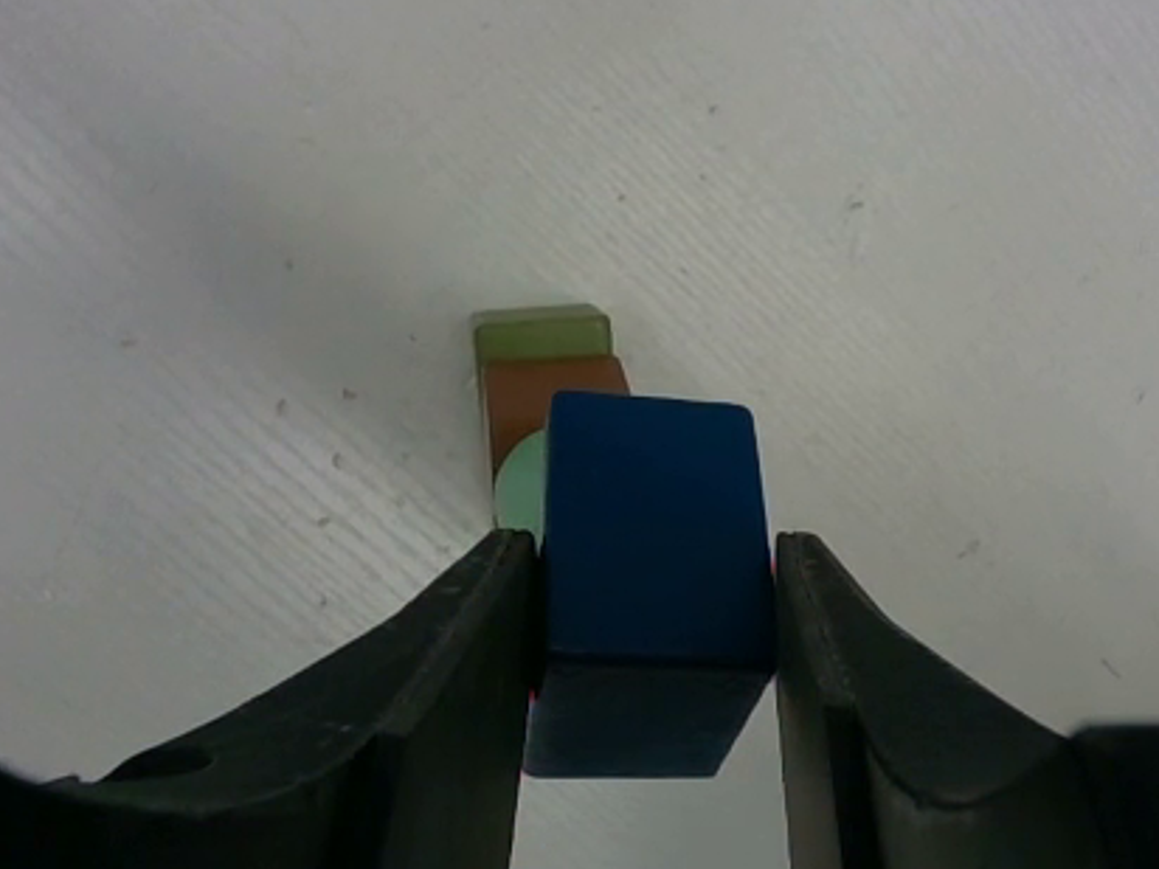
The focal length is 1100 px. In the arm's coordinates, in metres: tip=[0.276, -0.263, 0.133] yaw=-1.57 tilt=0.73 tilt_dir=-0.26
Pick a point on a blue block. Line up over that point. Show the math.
Blue block: pixel (654, 485)
Going straight down, the gripper lands at: (643, 611)
Offset right in the picture ≈ 0.001 m
Offset up in the picture ≈ 0.018 m
Picture right, in the arm's axes = (cos(yaw), sin(yaw)) = (cos(-1.57), sin(-1.57)) = (0.001, -1.000)
Picture up, in the arm's axes = (-sin(yaw), cos(yaw)) = (1.000, 0.001)
Move = offset right · picture right + offset up · picture up = 0.001 · (0.001, -1.000) + 0.018 · (1.000, 0.001) = (0.018, -0.001) m
Goal = tip + move = (0.276, -0.263) + (0.018, -0.001) = (0.294, -0.264) m
Length of the move = √(0.018² + (-0.001)²) = 0.018 m
Lined up already (within 0.02 m)? 0.018 < 0.02, so yes
